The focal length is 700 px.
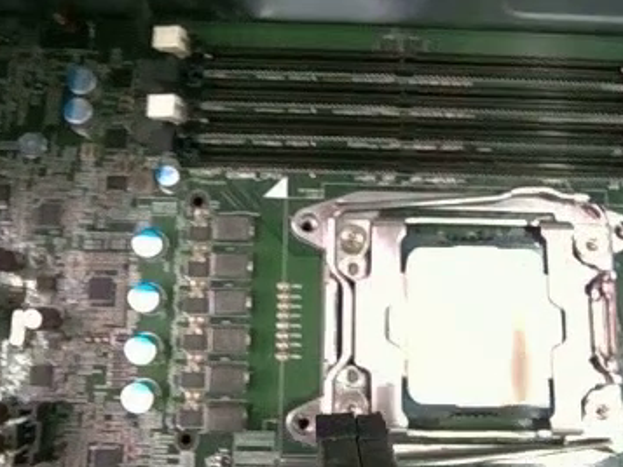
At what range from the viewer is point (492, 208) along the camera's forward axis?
0.205 meters

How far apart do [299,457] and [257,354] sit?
30mm

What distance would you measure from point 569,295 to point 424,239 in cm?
4.3

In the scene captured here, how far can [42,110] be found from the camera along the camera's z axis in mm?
204

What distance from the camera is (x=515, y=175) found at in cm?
20.7

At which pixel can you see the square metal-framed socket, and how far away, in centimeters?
[351,270], 19.8 centimeters

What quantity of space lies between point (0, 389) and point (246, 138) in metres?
0.098

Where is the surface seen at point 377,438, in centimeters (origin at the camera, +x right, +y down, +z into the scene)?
(1.4, 4.2, 14.5)

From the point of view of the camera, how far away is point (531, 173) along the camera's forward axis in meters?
0.206

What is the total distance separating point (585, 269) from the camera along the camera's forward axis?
0.659 feet

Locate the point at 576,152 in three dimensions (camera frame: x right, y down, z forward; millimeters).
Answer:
(80, -25, 208)

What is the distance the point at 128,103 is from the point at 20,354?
7.7cm

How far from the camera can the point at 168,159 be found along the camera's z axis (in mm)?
198

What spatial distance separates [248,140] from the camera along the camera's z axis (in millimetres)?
204

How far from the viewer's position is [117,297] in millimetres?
198
